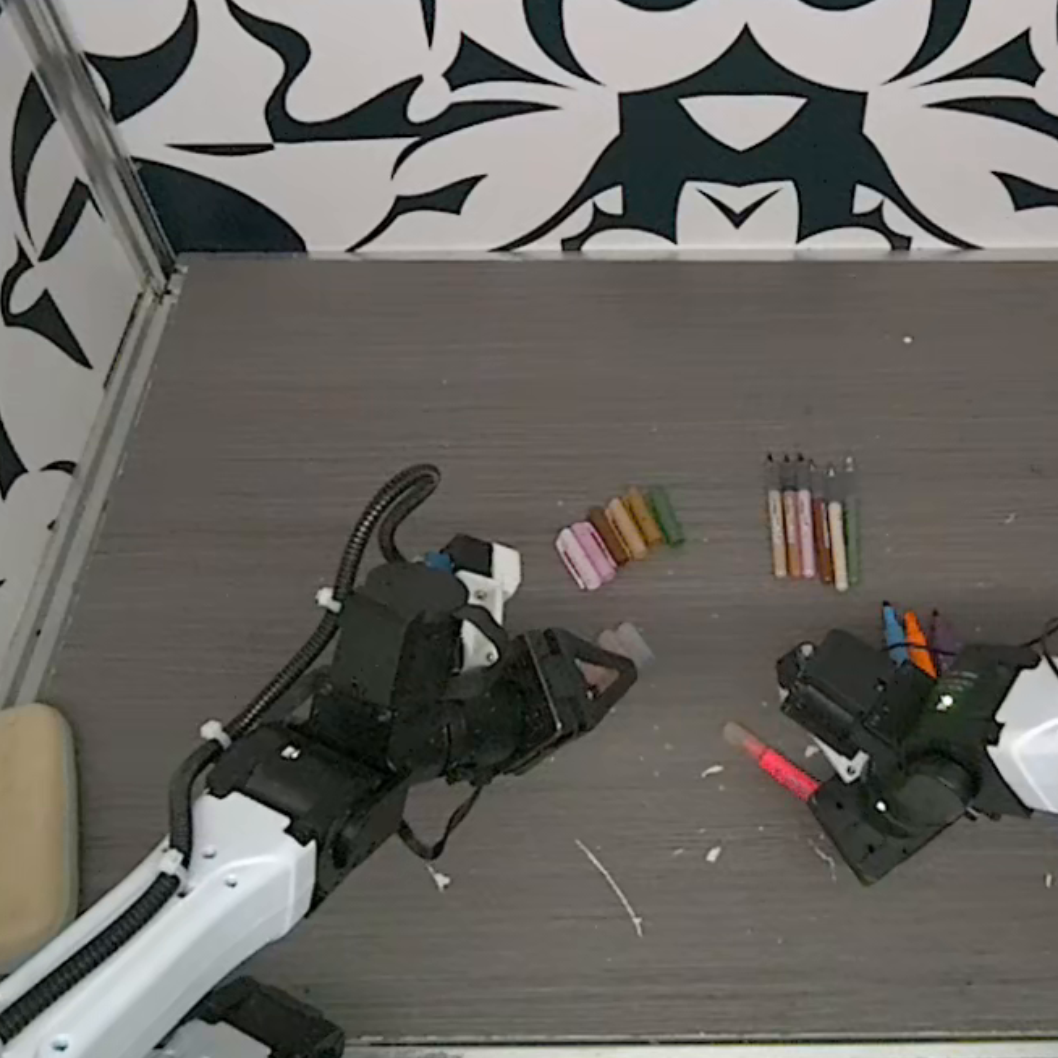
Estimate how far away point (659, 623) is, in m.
0.972
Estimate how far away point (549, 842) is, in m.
0.871
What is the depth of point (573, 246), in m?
1.273
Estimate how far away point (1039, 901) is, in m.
0.846
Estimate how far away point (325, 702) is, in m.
0.646
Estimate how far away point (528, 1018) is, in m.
0.800
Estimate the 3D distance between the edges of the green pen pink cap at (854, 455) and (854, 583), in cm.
11.6
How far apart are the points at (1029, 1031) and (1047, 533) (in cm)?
39.2
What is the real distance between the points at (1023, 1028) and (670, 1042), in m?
0.228
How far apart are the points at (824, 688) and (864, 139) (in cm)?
63.3
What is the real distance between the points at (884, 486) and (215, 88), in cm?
70.6
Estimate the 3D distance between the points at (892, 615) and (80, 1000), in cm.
64.0
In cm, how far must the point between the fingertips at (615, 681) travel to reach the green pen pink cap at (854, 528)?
28.7
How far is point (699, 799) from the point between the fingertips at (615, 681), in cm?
13.5
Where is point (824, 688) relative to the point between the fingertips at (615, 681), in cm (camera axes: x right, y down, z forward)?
12.6, -2.6, -12.2
